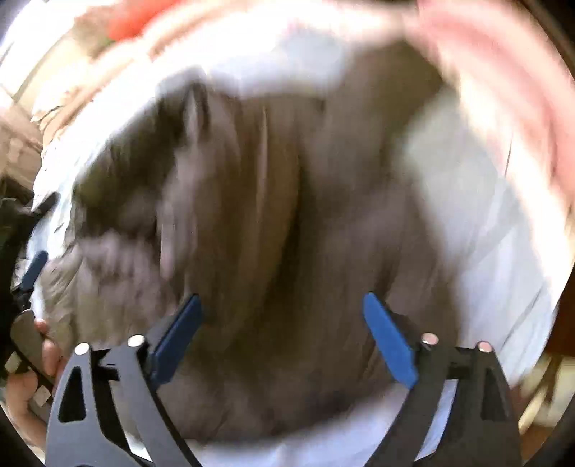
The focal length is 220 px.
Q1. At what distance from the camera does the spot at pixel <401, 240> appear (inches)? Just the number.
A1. 7.7

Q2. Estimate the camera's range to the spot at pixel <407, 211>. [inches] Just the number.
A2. 8.3

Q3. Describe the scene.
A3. A blurry view shows a large, dark, rumpled piece of fabric spread over a pale surface. Two black gripper fingers with exposed screws reach in from the bottom. Some pinkish material is visible toward the upper right.

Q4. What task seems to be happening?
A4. The gripper seems to be handling or folding a dark piece of fabric.

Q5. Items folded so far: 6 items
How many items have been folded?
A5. 6 items

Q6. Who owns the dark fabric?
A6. Can't tell from the photo.

